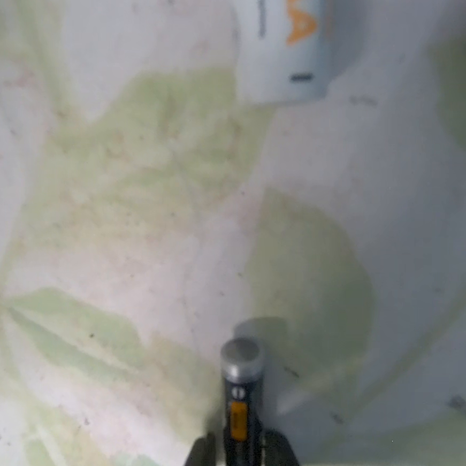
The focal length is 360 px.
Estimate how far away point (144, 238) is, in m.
0.075
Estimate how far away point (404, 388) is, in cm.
8.0
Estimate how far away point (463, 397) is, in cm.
7.9
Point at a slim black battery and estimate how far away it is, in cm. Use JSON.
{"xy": [243, 413], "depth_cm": 8.0}
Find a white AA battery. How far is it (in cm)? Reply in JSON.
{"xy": [283, 24], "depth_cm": 4.7}
